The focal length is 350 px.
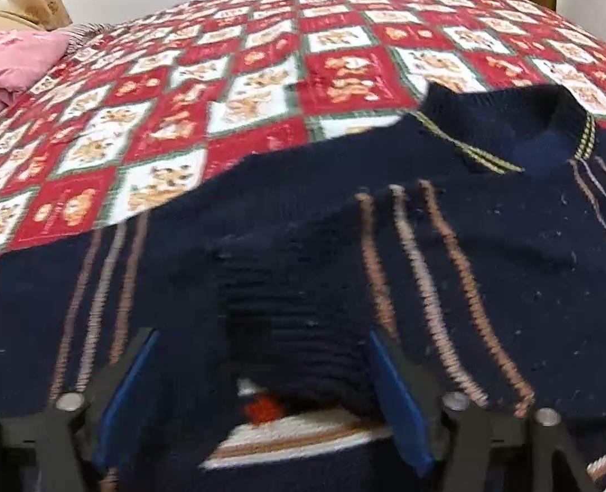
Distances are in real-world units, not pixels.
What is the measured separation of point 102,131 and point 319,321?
1.144 ft

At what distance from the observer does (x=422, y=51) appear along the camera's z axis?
340mm

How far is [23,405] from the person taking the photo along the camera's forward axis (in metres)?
0.12

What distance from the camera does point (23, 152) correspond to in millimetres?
359

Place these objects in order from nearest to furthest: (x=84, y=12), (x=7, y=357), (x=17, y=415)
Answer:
(x=17, y=415), (x=7, y=357), (x=84, y=12)

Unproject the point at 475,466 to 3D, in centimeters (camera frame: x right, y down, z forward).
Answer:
(3.7, 4.4, 5.3)

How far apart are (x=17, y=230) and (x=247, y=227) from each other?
0.24 meters

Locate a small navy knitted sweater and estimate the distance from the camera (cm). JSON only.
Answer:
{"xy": [522, 254], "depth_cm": 14.2}

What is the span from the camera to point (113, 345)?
0.15 metres

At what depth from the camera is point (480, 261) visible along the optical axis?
14.4 centimetres

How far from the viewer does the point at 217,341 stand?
0.465ft

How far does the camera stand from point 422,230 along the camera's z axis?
15.5 cm

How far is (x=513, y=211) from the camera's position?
0.16 m

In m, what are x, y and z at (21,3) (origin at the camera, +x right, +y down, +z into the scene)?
(-1.318, -1.206, 0.908)

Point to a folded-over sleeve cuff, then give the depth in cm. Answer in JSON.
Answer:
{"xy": [298, 309], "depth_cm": 13.5}

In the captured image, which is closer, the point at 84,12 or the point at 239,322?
the point at 239,322

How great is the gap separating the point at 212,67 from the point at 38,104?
435 mm

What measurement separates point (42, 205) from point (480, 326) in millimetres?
344

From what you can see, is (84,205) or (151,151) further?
(151,151)
